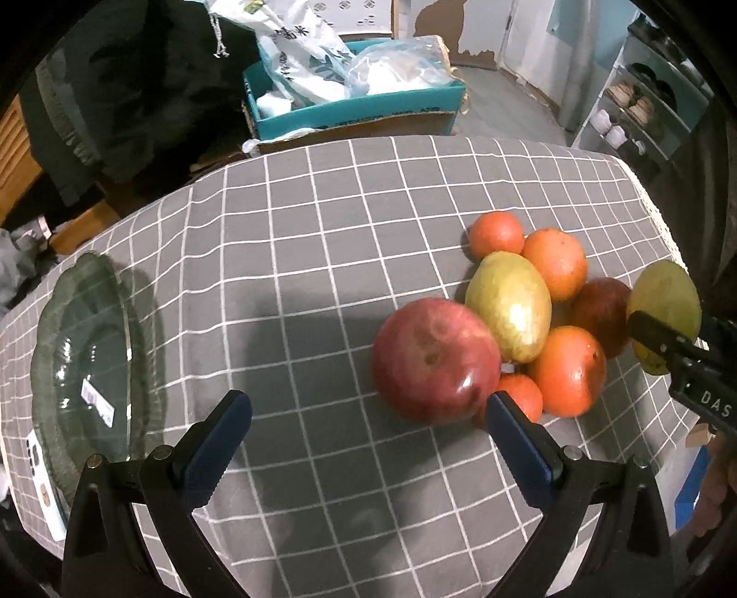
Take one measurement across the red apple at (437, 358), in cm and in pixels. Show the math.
Physical size ≈ 6.4 cm
Opposite edges: (393, 406), (477, 317)
Size in the image = √((477 - 393)² + (406 - 317)²) = 122 px
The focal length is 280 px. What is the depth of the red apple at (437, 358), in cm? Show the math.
Distance = focal length × physical size / size in the image = 280 × 6.4 / 122 = 14.7 cm
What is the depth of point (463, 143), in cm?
24.1
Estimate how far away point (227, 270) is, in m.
0.191
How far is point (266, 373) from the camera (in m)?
0.173
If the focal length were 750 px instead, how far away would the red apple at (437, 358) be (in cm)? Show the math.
Distance = focal length × physical size / size in the image = 750 × 6.4 / 122 = 39.3 cm
